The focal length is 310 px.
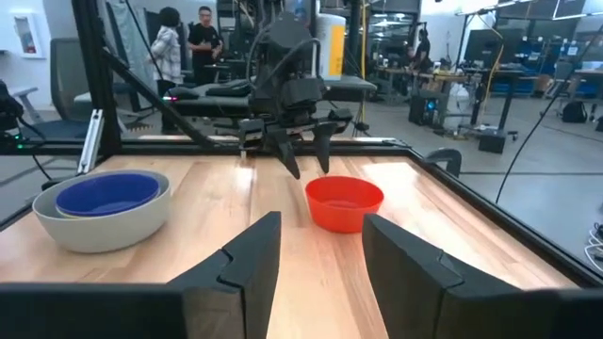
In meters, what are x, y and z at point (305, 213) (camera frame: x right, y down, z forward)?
(0.012, 0.071, 0.521)

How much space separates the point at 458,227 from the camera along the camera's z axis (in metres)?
0.502

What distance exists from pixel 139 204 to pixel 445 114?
4.810 meters

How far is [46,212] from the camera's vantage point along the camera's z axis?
1.274ft

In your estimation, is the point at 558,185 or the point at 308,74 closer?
the point at 308,74

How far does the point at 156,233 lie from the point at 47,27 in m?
4.275

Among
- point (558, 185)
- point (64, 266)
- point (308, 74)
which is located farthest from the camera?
point (558, 185)

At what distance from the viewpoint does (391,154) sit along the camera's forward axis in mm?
846

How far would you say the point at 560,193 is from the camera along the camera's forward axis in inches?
110.44

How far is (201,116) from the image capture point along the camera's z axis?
1149 millimetres

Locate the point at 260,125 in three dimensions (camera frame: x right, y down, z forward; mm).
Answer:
(-57, -68, 455)

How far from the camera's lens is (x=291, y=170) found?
46.2 cm

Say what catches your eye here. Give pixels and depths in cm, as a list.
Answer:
- pale grey bowl [99, 231]: 37.0 cm

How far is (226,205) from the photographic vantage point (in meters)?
0.533

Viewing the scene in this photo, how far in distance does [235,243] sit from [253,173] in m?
0.602

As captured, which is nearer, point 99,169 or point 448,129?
point 99,169

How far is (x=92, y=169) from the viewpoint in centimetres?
66.9

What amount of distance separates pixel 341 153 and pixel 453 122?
4.403 m
